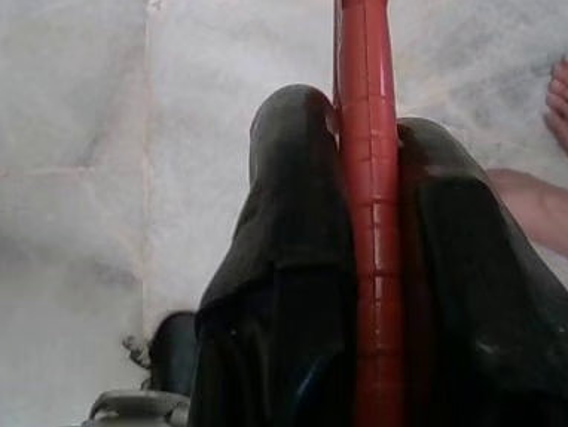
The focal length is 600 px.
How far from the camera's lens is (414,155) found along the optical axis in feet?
0.259

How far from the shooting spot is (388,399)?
6.8 centimetres

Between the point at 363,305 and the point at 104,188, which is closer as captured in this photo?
the point at 363,305

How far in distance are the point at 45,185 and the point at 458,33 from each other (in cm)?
49.0

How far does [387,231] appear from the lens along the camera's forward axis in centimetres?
7.3

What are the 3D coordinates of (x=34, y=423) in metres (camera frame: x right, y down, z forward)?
(-0.247, 0.208, 0.610)

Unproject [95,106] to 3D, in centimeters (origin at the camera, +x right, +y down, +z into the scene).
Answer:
(-20.0, -11.4, 63.8)

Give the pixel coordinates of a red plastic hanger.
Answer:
[368, 9]

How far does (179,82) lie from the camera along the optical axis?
0.649 m

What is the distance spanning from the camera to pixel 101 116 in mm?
638

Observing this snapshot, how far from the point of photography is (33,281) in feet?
2.036

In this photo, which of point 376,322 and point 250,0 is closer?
point 376,322

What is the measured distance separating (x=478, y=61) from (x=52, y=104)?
0.478m

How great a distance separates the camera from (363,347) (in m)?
0.068

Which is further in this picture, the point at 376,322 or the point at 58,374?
the point at 58,374

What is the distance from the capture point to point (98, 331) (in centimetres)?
62.2

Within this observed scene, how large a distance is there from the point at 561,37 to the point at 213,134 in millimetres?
429

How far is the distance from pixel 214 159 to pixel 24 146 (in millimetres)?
199
